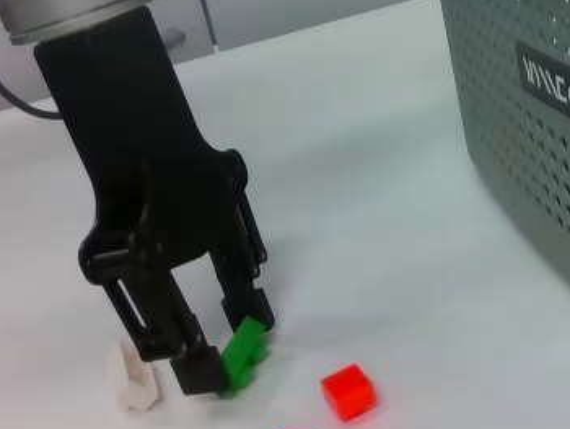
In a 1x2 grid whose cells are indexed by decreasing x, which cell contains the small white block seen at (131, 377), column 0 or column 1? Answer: column 1
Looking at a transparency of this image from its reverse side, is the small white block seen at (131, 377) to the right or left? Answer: right
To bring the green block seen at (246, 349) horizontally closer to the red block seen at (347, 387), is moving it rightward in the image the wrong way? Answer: no
